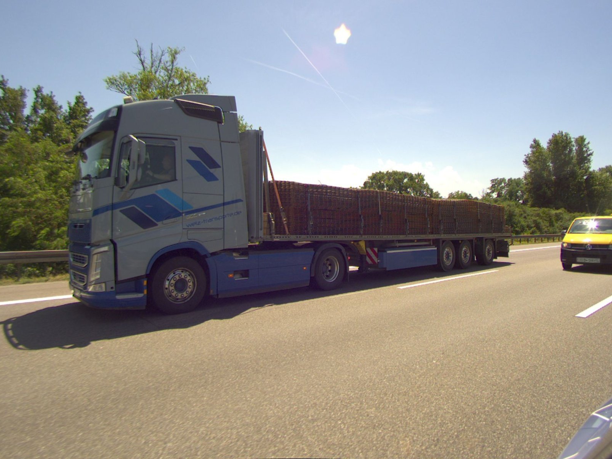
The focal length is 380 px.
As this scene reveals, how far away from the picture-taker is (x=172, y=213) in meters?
6.43

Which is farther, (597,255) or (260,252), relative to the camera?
(597,255)

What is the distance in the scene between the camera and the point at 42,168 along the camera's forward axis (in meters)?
13.9

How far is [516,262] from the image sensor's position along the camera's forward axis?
15.8 meters

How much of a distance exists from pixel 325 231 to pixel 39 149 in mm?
12523

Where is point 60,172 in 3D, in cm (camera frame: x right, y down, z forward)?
(-905, -202, 1381)

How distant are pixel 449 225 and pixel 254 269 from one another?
8.06 metres

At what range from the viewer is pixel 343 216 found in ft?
31.2

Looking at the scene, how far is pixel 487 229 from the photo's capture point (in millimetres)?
15023

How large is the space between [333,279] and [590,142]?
297ft

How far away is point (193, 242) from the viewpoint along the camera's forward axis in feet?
21.8

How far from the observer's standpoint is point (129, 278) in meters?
6.31

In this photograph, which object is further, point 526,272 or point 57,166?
point 57,166

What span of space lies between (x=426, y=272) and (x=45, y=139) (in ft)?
48.1

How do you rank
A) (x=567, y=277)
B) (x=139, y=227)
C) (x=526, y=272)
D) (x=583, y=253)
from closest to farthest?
(x=139, y=227)
(x=567, y=277)
(x=526, y=272)
(x=583, y=253)

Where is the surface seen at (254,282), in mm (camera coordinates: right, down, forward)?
(-1019, 1011, 7507)

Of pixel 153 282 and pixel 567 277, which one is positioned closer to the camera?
pixel 153 282

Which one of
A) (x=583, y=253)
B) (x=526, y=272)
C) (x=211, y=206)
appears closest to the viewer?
(x=211, y=206)

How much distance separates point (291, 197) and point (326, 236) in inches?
48.3

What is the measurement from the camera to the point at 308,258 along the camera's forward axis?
8.48 metres

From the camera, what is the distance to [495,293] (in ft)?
27.6

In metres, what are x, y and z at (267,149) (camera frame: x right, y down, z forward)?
(-0.81, -1.60, 7.86)

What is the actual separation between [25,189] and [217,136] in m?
9.15
